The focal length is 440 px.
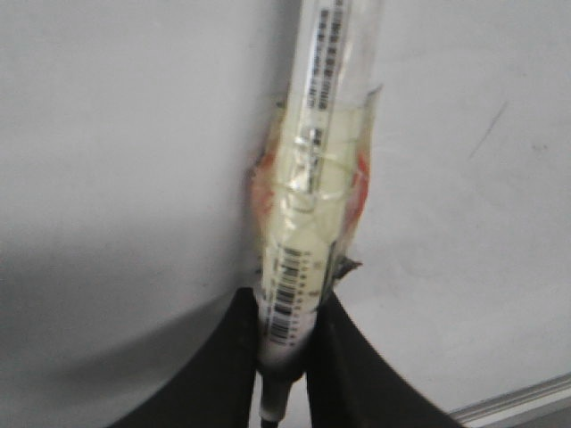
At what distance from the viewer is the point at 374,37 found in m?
0.09

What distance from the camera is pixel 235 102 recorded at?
9.8cm

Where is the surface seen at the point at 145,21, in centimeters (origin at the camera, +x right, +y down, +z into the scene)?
(-2.7, -3.4, 8.6)

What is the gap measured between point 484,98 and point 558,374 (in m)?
0.15

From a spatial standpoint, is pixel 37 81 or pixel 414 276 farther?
pixel 414 276

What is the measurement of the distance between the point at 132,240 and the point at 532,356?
0.542 ft

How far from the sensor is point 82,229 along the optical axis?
102 mm

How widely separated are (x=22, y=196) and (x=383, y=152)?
8.5 centimetres

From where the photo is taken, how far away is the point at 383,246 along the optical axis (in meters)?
0.13

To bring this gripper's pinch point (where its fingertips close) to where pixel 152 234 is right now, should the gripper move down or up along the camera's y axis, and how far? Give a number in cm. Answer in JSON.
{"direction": "up", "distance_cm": 2.4}

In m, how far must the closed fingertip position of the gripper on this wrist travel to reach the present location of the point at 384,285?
0.04

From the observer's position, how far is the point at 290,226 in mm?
91

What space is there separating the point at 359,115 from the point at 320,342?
4.8 cm

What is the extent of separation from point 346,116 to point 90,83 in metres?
0.05

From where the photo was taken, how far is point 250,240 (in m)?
0.12

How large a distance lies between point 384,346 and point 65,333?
99 millimetres

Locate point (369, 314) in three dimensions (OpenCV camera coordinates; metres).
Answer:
(0.027, 0.038, 0.142)

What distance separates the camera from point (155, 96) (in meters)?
0.09

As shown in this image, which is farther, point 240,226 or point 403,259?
point 403,259

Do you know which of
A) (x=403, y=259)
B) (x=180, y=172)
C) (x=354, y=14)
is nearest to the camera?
(x=354, y=14)

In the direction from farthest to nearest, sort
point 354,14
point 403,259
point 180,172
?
1. point 403,259
2. point 180,172
3. point 354,14

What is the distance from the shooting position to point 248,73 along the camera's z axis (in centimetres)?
9.6

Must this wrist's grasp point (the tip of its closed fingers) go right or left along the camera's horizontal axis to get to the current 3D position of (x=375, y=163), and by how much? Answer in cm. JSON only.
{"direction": "right", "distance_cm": 2.4}

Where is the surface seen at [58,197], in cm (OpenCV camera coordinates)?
(-5.0, 0.0, 9.7)

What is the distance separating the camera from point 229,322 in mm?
93

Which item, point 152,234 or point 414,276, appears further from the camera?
point 414,276

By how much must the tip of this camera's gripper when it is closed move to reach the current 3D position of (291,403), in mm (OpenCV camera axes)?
(2, 39, 37)
